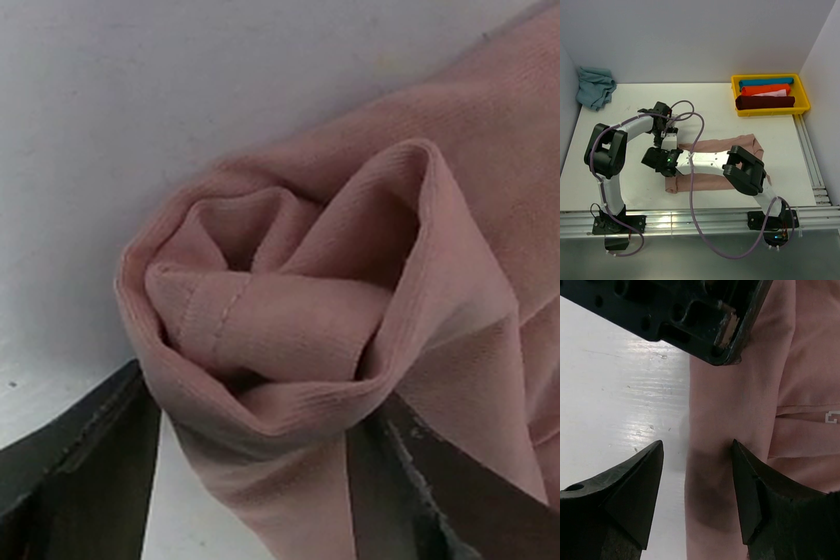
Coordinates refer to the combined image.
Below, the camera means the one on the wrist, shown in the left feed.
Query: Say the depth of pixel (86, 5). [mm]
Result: 109 millimetres.
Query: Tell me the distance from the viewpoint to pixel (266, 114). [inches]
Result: 5.0 inches.
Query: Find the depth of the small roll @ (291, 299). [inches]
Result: 5.0 inches.
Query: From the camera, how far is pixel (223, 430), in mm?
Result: 131 millimetres.
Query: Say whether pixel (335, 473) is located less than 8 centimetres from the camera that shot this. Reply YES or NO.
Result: NO.
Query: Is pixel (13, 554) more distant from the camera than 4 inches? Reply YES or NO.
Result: NO.
